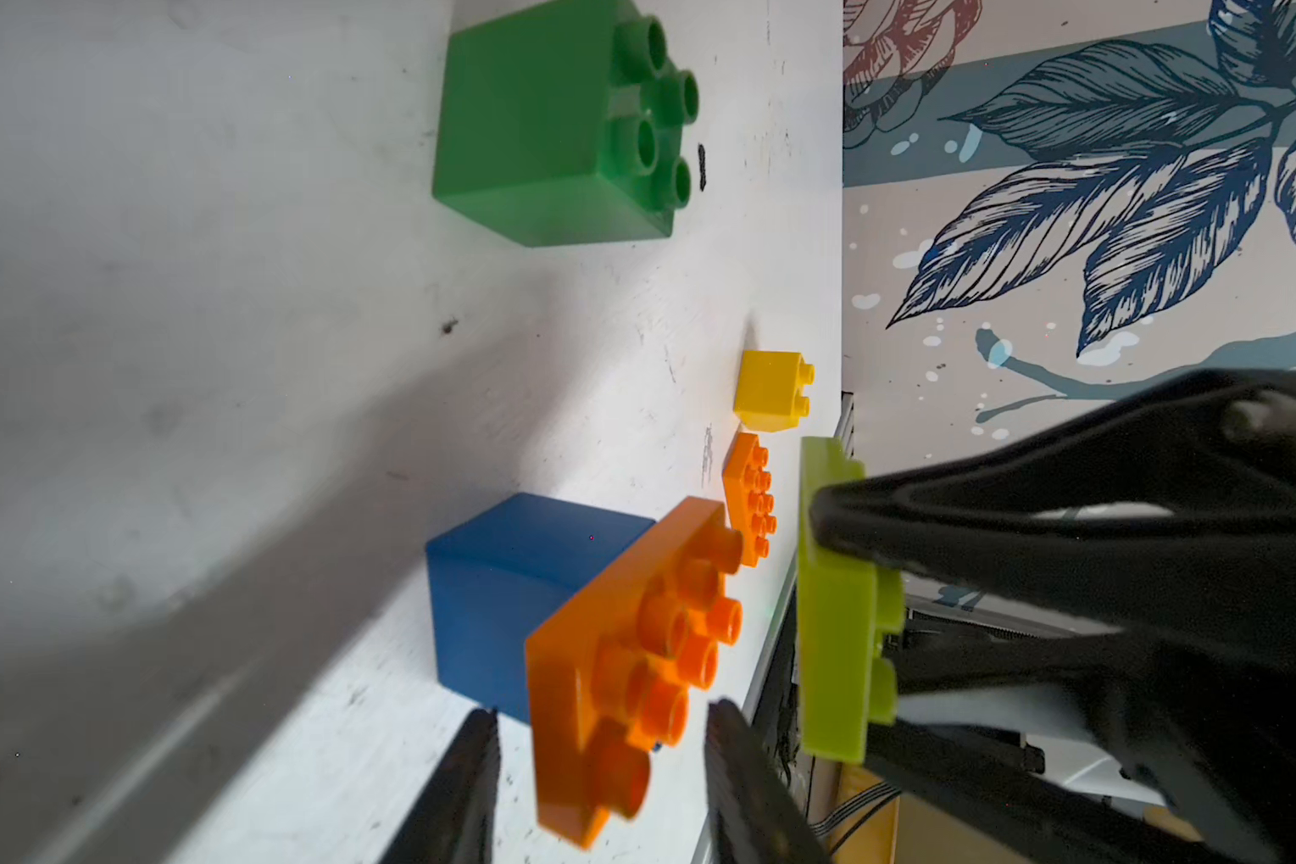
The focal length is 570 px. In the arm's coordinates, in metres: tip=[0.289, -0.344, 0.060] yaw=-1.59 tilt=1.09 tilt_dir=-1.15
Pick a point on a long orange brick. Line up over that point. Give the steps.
Long orange brick: pixel (614, 664)
Going straight down, the gripper lands at: (598, 727)
Error right in the picture ~ -0.007 m (measured parallel to the ground, though from here the point appears right of the landing spot)
Error up in the picture ~ 0.015 m
Picture right, in the arm's axes = (cos(yaw), sin(yaw)) = (cos(-1.59), sin(-1.59)) = (-0.019, -1.000)
Picture up, in the arm's axes = (-sin(yaw), cos(yaw)) = (1.000, -0.019)
Move = error right * picture right + error up * picture up = -0.007 * (-0.019, -1.000) + 0.015 * (1.000, -0.019) = (0.015, 0.007) m
Target = tip + move = (0.289, -0.344) + (0.015, 0.007) = (0.304, -0.337) m
Length of the move = sqrt(0.015**2 + 0.007**2) = 0.017 m
Lined up before moving (within 0.02 m)? 0.017 < 0.02, so yes
